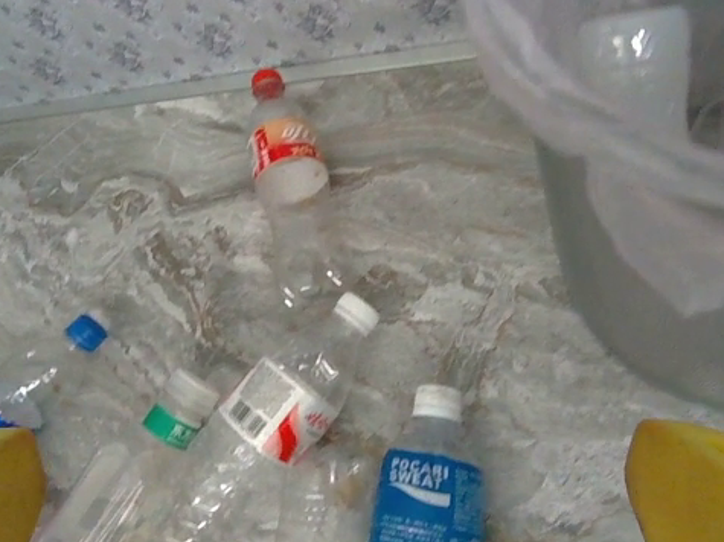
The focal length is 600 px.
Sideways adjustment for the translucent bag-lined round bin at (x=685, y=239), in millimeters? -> right by 89
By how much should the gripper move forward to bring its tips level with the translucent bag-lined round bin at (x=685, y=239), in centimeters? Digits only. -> 6.5
